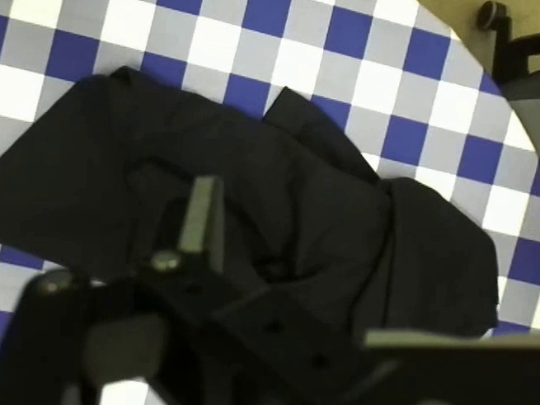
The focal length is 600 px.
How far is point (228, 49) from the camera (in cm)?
58.0
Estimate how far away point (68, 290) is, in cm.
10.4
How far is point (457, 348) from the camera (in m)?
0.097
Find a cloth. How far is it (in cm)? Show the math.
Pixel: (346, 237)
Edge pixels: (14, 144), (494, 251)
Size in the image = sqrt((494 - 14)^2 + (251 - 144)^2) = 492 px
Actual size ≈ 47.9 cm
Depth = focal length * actual size / size in the image = 600 * 47.9 / 492 = 58.4 cm
